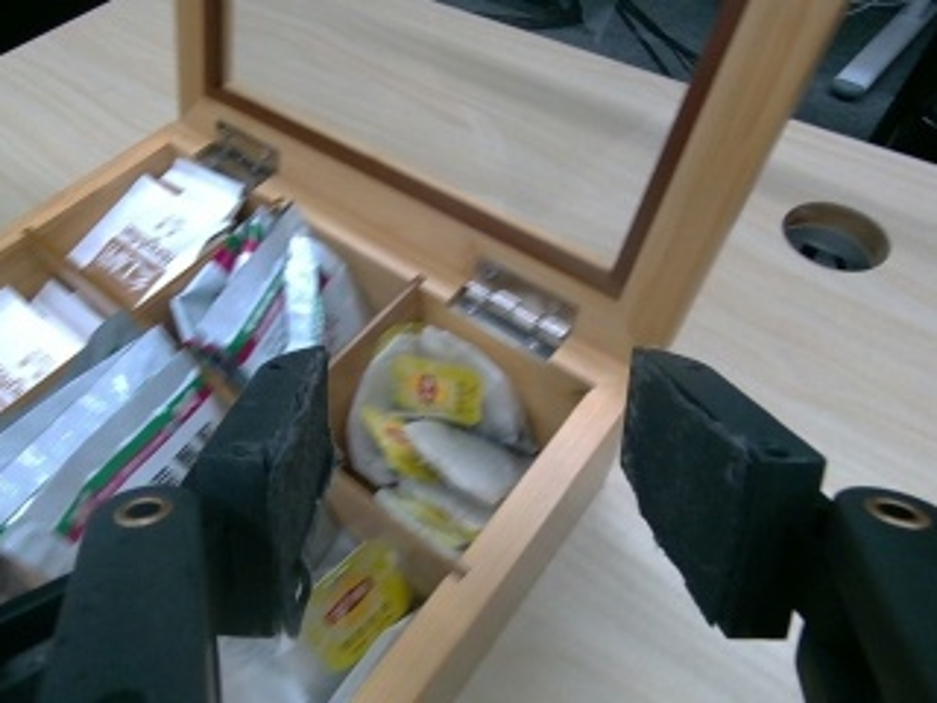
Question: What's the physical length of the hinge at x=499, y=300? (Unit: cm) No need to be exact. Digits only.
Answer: 4

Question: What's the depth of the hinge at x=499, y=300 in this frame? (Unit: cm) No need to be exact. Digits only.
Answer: 21

